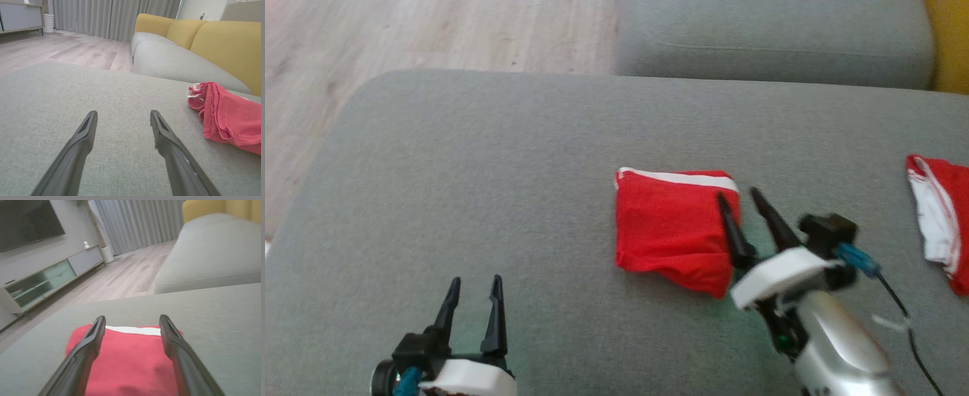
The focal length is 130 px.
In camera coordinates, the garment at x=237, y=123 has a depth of 20.6 cm.
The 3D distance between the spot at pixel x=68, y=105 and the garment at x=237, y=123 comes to 27.7 cm.
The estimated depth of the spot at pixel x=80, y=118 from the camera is 20.9 cm.
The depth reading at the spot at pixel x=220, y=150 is 20.6 cm.
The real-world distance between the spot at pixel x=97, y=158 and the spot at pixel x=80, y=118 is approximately 7.5 cm.
